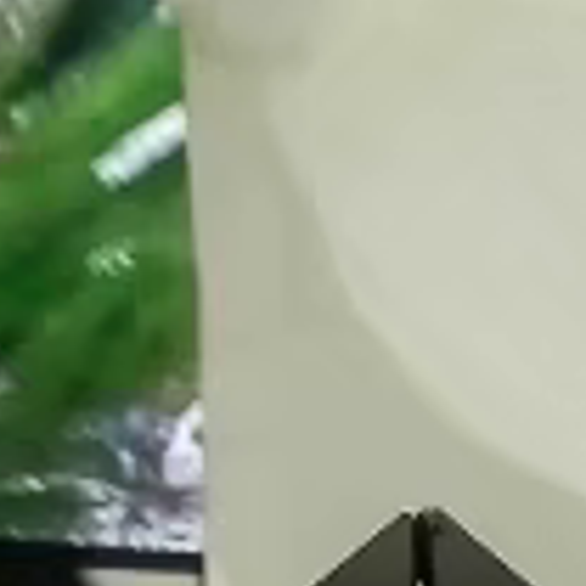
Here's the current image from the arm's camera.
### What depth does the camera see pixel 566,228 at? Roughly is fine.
0.31 metres

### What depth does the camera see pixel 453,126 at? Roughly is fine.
0.30 metres

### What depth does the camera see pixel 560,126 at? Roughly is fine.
0.31 metres

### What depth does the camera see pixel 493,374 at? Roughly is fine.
0.31 metres

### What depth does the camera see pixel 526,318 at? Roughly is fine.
0.31 metres

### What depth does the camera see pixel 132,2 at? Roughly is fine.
0.29 metres

